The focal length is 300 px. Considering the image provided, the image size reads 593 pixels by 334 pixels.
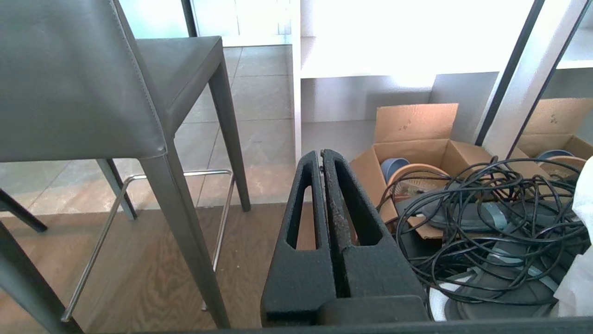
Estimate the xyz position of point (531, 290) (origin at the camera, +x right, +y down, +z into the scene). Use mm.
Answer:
(365, 190, 458)

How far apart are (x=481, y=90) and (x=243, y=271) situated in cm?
87.1

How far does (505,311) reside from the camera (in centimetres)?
43.8

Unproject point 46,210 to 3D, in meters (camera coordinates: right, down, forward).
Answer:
(-0.877, 0.148, 1.038)

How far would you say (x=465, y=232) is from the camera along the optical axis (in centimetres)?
51.6

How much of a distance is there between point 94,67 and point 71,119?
0.252 feet

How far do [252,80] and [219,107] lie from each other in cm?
121.6

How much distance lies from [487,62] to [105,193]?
1.314 meters

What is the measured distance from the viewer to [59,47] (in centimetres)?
29.3

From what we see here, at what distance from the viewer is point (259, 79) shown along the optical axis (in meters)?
1.905

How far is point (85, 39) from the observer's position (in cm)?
29.0

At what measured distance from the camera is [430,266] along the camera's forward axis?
49.2 cm

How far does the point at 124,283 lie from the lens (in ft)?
2.683

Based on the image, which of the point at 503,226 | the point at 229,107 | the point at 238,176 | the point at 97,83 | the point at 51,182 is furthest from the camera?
the point at 51,182

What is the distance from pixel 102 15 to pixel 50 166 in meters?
1.286

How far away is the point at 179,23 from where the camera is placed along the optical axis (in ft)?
7.316

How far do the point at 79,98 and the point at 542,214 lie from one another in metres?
0.728

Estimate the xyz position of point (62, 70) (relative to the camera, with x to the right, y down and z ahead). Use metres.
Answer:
(-0.242, -0.101, 0.307)

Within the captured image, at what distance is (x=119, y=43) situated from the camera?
299mm

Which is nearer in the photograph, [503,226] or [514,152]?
[503,226]

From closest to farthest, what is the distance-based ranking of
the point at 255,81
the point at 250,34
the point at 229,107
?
the point at 229,107 → the point at 255,81 → the point at 250,34

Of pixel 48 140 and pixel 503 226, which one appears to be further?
pixel 503 226

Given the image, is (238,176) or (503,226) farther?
(238,176)
